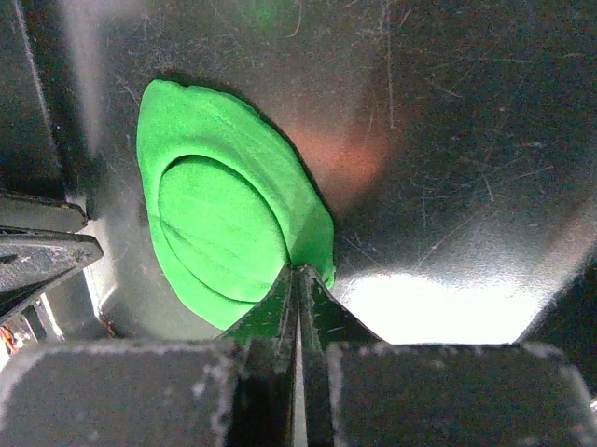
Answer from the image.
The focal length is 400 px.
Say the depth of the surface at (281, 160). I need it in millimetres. About 127 millimetres.
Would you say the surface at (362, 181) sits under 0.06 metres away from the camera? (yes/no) no
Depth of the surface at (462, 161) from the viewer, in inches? It's about 4.0 inches away.
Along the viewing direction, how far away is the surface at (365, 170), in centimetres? Its depth is about 11.7 centimetres.
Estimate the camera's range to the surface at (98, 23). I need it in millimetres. About 141 millimetres.
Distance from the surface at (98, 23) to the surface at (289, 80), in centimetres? Roughly 7.8 centimetres.
